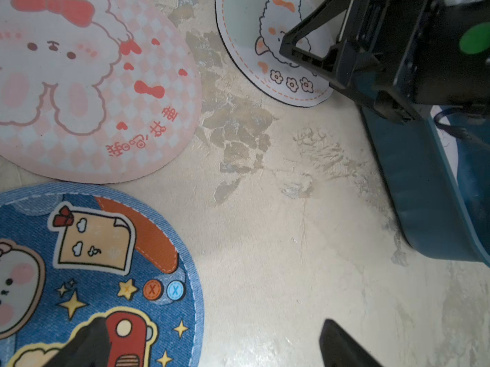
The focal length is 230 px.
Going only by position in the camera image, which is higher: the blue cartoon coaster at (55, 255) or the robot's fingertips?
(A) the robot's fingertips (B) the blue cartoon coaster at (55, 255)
(B) the blue cartoon coaster at (55, 255)
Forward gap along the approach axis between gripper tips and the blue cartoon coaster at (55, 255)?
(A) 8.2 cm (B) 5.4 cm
(B) 5.4 cm
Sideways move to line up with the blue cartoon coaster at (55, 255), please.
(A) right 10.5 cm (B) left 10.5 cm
(B) left 10.5 cm
